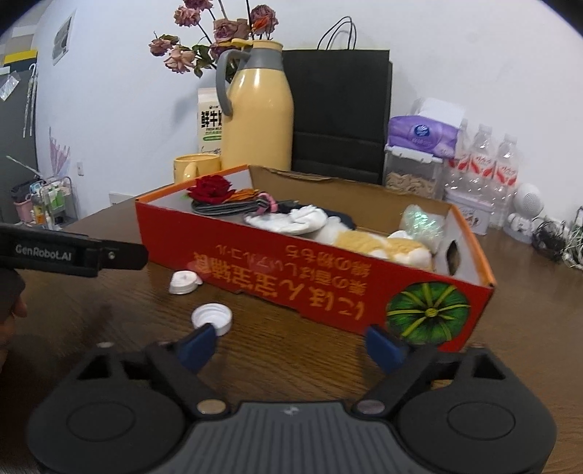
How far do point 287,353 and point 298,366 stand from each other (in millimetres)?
14

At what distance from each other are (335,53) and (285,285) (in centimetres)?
51.0

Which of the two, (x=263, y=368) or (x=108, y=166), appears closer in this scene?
(x=263, y=368)

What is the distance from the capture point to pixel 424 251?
0.219 meters

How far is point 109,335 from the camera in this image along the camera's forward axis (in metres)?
0.176

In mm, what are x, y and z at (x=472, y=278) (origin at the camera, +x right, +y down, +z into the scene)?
(139, 12, 175)

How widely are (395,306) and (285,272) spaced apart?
3.27 inches

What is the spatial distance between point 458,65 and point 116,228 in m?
0.763

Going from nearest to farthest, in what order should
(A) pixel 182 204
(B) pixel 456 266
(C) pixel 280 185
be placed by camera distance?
(B) pixel 456 266 → (A) pixel 182 204 → (C) pixel 280 185

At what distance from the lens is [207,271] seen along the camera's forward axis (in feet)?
0.780

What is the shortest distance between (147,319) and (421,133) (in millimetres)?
500

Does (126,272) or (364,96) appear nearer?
(126,272)

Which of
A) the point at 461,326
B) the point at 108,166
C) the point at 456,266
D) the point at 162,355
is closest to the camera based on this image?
the point at 162,355

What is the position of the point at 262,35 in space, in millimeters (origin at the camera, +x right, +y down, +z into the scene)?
(-63, -483, 423)

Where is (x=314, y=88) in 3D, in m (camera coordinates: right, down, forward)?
(0.047, -0.371, 0.487)

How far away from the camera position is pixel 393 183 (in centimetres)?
48.7

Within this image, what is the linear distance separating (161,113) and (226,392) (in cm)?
99.0

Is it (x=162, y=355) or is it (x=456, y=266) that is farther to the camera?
(x=456, y=266)

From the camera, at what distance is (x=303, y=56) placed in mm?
462

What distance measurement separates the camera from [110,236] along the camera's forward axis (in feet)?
1.093

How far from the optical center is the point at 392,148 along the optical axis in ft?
1.478

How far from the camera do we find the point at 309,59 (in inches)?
18.14

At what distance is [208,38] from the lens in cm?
57.1
